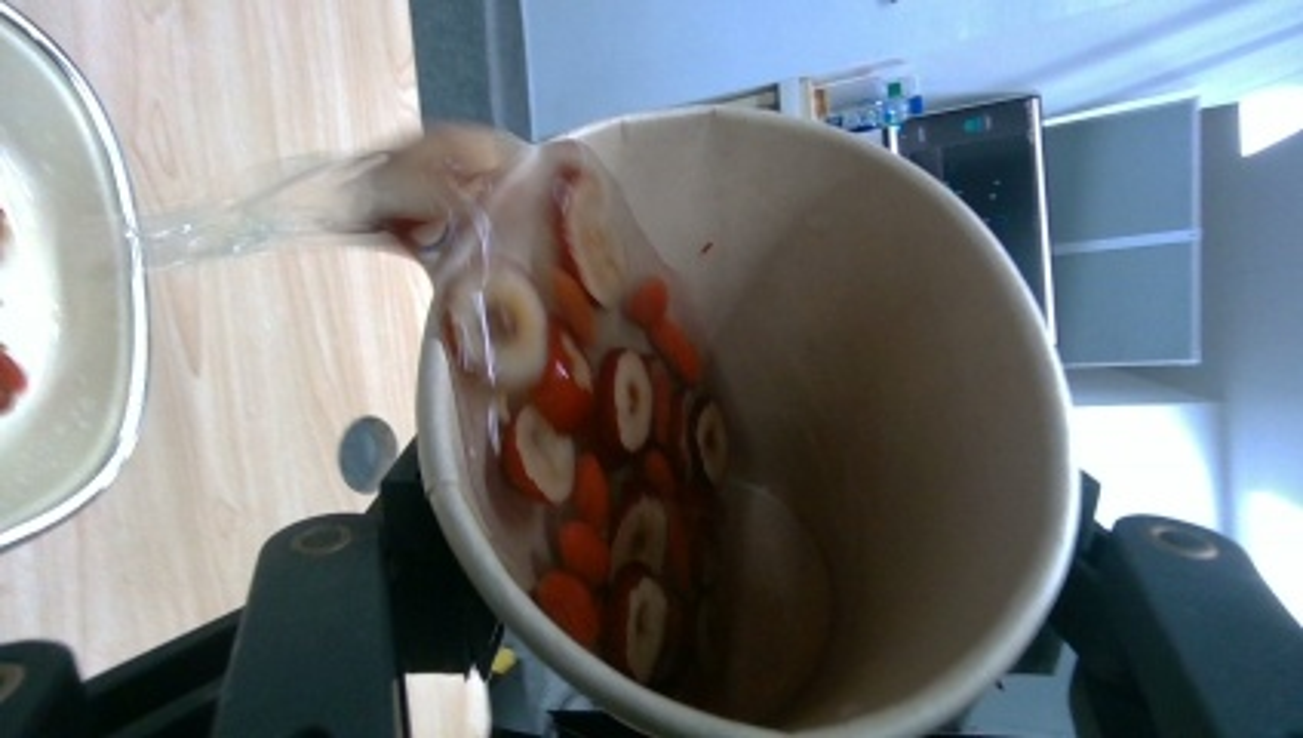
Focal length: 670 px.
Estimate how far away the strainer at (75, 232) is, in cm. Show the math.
Real size: about 11.8 cm
Edges: (75, 66), (75, 511)
Size in pixels = 511 - 66 = 445 px
Depth = focal length * real size / size in pixels = 670 * 11.8 / 445 = 17.8 cm
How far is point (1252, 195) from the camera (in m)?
1.892
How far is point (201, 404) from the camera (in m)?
0.330
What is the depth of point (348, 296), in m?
0.419
